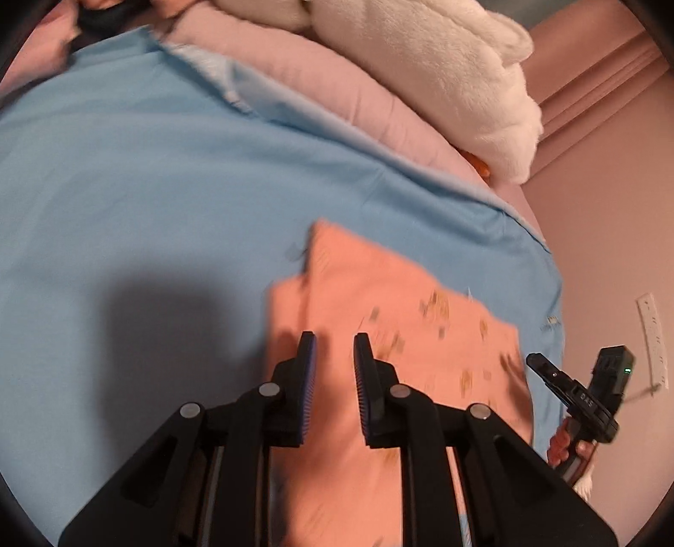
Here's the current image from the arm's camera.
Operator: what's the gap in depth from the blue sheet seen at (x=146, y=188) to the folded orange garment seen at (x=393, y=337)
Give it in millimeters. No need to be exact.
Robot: 58
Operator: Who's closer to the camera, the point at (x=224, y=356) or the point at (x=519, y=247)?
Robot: point at (x=224, y=356)
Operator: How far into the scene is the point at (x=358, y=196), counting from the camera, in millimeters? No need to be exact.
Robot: 249
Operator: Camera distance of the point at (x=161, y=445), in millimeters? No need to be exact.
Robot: 50
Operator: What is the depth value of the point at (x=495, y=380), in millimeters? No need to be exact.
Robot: 251
